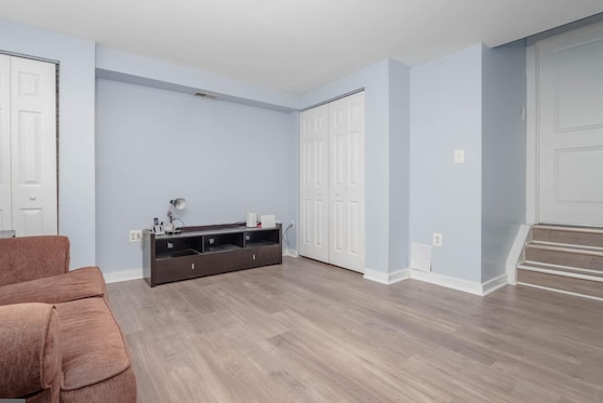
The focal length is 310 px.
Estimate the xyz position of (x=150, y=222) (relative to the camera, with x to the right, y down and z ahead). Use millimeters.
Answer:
(-1671, 224, 3357)

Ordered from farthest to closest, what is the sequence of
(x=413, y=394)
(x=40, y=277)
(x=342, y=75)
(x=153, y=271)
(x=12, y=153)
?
(x=342, y=75) → (x=153, y=271) → (x=12, y=153) → (x=40, y=277) → (x=413, y=394)

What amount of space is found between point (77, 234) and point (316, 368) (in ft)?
7.59

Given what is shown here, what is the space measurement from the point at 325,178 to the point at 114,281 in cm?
263

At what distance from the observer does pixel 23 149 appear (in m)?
2.43

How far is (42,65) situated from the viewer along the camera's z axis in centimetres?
249

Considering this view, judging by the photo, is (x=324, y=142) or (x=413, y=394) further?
(x=324, y=142)

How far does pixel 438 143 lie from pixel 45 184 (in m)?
3.62

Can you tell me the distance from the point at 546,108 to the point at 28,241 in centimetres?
483

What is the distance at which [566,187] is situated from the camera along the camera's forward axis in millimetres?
3306

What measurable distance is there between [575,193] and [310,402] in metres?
3.54

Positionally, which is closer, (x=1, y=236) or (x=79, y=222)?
(x=1, y=236)

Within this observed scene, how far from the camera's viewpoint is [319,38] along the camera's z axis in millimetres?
2684

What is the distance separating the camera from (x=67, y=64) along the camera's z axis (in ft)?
8.36

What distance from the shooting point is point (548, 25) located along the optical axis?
248 centimetres

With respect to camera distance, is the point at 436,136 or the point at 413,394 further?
the point at 436,136

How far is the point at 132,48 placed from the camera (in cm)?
282

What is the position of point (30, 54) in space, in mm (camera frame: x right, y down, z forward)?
(-2207, -1199, 2413)

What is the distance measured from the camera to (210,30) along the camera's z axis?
8.28 ft

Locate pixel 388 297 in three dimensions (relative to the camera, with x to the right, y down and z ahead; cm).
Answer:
(77, 85, 274)

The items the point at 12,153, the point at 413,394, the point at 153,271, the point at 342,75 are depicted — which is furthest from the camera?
the point at 342,75

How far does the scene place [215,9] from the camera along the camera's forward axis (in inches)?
87.1

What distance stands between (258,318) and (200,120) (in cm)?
247
